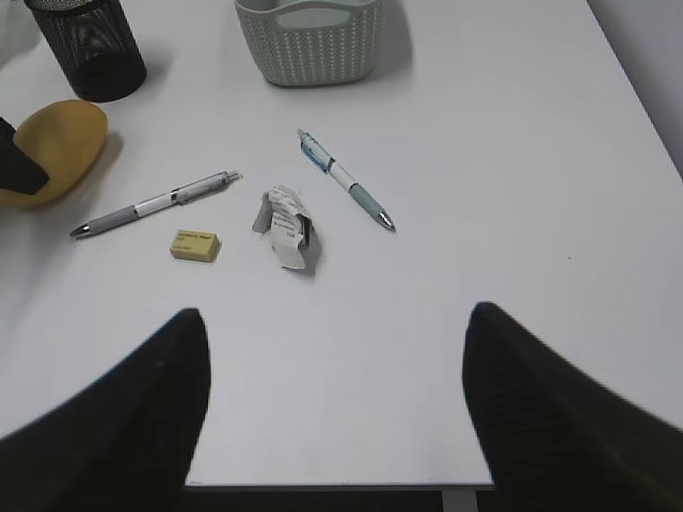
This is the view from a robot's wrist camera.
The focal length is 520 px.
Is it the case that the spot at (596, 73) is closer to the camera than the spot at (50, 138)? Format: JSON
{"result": false}
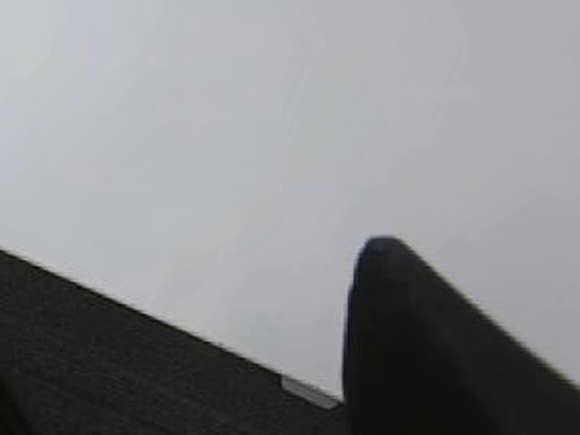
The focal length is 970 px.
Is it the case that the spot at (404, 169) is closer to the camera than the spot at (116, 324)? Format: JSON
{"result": true}
